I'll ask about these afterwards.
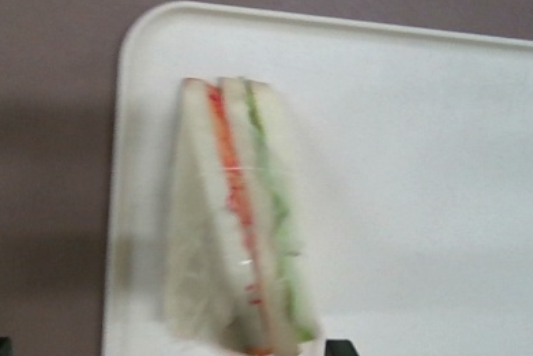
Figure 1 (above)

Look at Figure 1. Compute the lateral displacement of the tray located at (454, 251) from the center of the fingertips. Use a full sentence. Measured sideways from the fingers, the position of the tray located at (454, 251) is 16.6 centimeters right.
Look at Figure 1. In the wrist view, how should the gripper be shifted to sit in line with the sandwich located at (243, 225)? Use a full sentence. The gripper is lined up with the sandwich located at (243, 225) once it moves 3.0 centimeters right and 0.4 centimeters up.
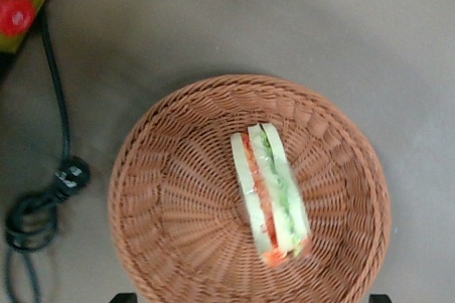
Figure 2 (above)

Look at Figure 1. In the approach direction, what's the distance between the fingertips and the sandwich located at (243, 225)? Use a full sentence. Along the tool axis, the sandwich located at (243, 225) sits beyond the tool tip by 12.7 centimeters.
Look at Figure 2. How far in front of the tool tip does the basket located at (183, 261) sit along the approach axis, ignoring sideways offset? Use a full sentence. The approach-axis offset between the TCP and the basket located at (183, 261) is 29.2 centimeters.
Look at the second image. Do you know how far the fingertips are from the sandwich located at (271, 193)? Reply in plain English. Distance from the fingertips to the sandwich located at (271, 193): 19.4 centimeters.
